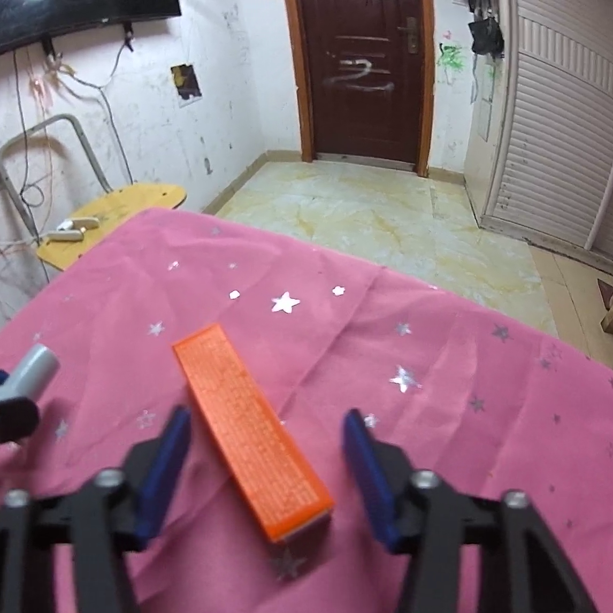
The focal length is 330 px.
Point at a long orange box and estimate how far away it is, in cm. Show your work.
Pixel: (252, 434)
Edge pixels: (217, 449), (276, 414)
Apparent size = sqrt((276 - 217)^2 + (449 - 414)^2) = 69 px
True size: about 2.4 cm
Depth = focal length * true size / apparent size = 330 * 2.4 / 69 = 11.5 cm
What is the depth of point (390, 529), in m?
0.065
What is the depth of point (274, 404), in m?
0.142
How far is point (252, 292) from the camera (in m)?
0.188
